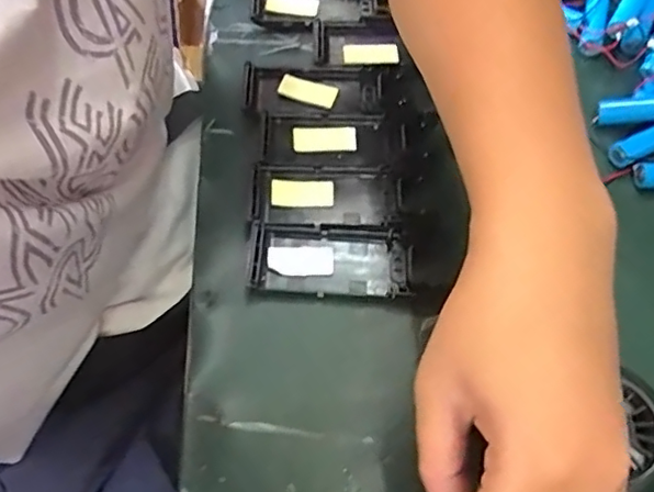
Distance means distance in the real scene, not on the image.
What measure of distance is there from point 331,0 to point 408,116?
0.119 metres

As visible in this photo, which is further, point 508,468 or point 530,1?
point 530,1

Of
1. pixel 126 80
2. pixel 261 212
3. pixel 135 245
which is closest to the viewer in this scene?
pixel 126 80

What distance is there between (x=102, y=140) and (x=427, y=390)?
0.168 metres

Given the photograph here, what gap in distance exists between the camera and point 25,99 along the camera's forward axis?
0.245 m

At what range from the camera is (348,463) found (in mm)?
282

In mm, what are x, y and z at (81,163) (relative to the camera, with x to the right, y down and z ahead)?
(-103, -35, 259)

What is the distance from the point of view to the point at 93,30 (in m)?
0.247

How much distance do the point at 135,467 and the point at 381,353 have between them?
0.179 m

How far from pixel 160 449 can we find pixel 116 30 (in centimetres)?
24.7

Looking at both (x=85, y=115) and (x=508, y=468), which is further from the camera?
(x=85, y=115)

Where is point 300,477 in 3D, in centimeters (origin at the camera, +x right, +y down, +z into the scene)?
(-1.2, 10.5, 28.0)

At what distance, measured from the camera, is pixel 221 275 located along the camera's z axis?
321 mm

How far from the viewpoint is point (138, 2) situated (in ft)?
0.824

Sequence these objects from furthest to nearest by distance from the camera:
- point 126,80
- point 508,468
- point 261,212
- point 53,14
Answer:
point 261,212 → point 126,80 → point 53,14 → point 508,468

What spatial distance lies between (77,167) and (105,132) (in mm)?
19

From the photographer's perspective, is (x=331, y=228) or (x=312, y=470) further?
(x=331, y=228)

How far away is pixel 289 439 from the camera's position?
0.287m

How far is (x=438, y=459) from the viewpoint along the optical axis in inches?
8.57

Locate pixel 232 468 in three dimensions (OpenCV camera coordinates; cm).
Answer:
(-4.3, 10.1, 27.9)

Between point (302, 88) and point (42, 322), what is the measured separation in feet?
0.662

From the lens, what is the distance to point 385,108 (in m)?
0.372

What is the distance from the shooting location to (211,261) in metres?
0.324
